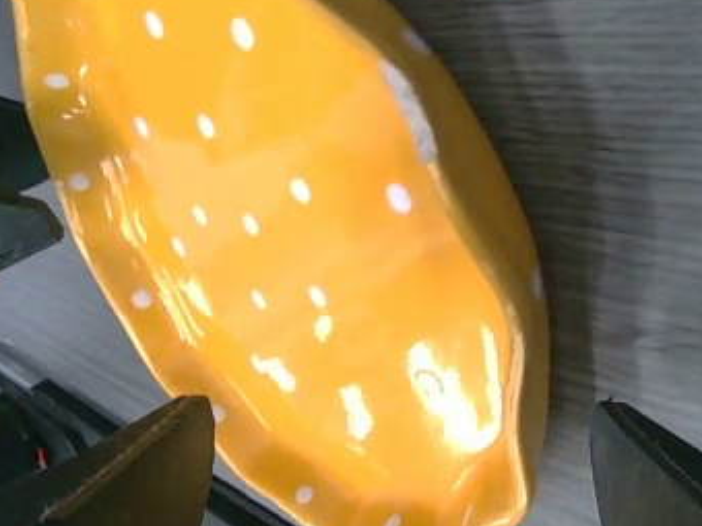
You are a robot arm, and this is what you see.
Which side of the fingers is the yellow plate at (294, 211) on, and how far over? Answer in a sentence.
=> With respect to the gripper tips, the lateral displacement of the yellow plate is 2.8 cm left.
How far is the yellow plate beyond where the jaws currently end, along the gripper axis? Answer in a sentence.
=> Along the gripper's pointing direction, the yellow plate lies ahead of the fingertips by 7.0 cm.
